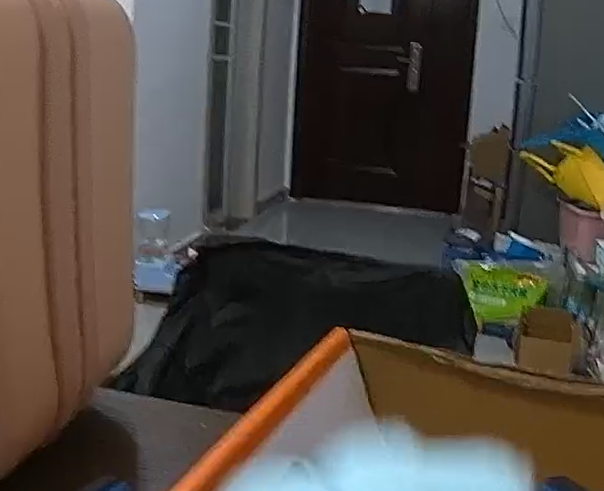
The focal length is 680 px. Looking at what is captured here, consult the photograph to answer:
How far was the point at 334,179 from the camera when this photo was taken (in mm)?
4569

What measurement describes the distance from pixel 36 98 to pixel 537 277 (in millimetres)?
2325

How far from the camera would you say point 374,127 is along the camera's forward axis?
4.420 meters

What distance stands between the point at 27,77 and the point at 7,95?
0.044ft

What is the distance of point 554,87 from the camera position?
2.532 metres

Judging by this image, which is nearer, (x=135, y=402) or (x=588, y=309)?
(x=135, y=402)

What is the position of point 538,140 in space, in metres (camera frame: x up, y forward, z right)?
(0.415, 2.483, 0.898)

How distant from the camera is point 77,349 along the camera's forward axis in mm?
305

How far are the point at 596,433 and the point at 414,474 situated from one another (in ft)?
0.674

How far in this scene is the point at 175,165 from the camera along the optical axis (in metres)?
3.005

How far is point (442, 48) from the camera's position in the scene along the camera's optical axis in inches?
164.95

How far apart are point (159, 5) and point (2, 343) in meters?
2.597

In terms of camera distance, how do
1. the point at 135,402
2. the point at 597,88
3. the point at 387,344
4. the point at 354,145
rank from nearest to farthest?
1. the point at 387,344
2. the point at 135,402
3. the point at 597,88
4. the point at 354,145

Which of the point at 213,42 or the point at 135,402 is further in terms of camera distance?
the point at 213,42

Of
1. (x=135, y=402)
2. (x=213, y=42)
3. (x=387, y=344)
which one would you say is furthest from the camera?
(x=213, y=42)

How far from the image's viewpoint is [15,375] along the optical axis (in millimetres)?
261

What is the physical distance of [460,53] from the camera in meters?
4.162

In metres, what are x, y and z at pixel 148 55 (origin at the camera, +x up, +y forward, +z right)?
(0.756, 2.574, -0.606)

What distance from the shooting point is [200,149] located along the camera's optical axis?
10.763ft

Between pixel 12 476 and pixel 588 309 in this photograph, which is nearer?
pixel 12 476

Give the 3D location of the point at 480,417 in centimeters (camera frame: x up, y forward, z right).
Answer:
(-7.9, 30.2, 8.3)

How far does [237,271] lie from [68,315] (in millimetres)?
809

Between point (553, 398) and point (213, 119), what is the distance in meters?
3.343
